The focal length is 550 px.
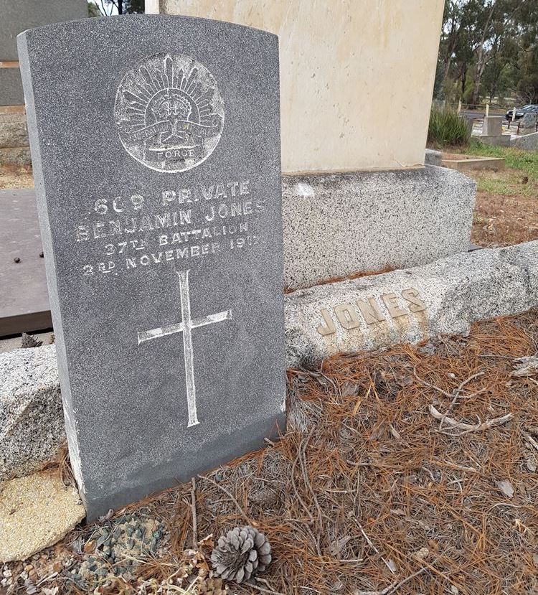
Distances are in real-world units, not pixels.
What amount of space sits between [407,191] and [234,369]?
1.86 metres

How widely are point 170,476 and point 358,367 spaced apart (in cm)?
96

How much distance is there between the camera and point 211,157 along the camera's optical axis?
1816mm

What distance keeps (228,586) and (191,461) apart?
1.61 feet

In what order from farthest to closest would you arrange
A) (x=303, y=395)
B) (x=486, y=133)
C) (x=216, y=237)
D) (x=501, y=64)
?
(x=501, y=64) > (x=486, y=133) > (x=303, y=395) > (x=216, y=237)

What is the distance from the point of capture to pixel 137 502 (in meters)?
1.96

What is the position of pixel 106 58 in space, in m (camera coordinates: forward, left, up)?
(1.54, 0.45, 0.66)

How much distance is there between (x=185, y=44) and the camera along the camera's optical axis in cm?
167

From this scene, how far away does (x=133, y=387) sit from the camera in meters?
1.85

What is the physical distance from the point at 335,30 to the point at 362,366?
1844 mm

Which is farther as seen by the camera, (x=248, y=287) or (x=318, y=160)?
(x=318, y=160)

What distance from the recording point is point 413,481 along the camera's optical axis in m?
2.03

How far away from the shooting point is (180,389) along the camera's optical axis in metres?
1.96

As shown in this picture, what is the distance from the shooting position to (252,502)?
1955 mm

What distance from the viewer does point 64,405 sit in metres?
1.88

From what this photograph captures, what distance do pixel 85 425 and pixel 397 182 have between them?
7.72 ft

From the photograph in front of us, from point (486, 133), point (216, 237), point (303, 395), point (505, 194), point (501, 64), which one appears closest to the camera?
point (216, 237)

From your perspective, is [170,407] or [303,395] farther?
[303,395]

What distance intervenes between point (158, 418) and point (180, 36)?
1248 mm

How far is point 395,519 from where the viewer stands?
74.5 inches

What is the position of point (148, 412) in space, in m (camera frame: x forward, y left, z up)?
(1.91, 0.42, -0.40)

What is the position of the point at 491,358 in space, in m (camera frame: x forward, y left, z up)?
(2.67, -1.07, -0.29)

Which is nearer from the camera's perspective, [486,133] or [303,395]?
[303,395]
